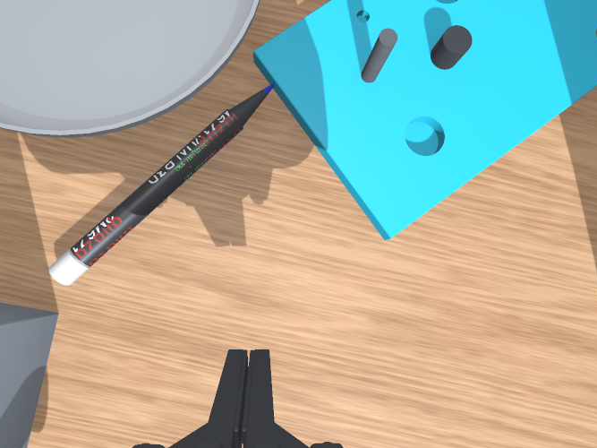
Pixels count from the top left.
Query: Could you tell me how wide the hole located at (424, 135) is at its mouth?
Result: 0.018 m.
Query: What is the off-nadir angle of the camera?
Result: 9 degrees.
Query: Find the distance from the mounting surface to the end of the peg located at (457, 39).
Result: 0.013 m.
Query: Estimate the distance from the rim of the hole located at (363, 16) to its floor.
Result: 0.004 m.
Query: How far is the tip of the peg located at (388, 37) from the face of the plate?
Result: 0.028 m.
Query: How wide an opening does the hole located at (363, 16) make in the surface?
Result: 0.006 m.
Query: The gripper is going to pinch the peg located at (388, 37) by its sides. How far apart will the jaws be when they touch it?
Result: 0.007 m.
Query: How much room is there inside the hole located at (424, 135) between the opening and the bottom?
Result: 0.007 m.
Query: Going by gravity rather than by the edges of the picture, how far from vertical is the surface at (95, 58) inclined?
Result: 90 degrees.
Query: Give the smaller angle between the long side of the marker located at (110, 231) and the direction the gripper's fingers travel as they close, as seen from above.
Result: 44 degrees.
